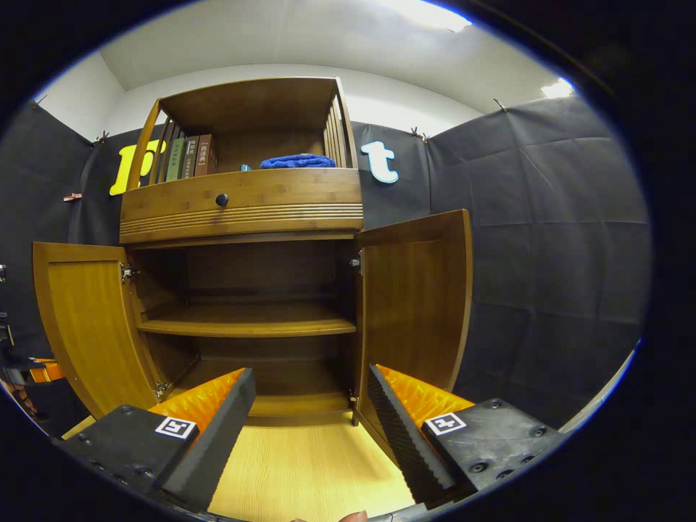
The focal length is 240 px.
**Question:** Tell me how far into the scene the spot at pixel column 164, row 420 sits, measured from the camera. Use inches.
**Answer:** 1.9

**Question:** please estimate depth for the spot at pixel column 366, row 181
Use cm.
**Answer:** 116.0

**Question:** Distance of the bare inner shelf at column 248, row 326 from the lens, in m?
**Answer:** 0.509

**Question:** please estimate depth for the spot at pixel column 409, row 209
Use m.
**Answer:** 1.244

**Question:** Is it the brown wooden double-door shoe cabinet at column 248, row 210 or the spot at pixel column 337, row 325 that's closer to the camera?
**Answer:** brown wooden double-door shoe cabinet at column 248, row 210

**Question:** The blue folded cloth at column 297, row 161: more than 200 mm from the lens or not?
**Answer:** Yes.

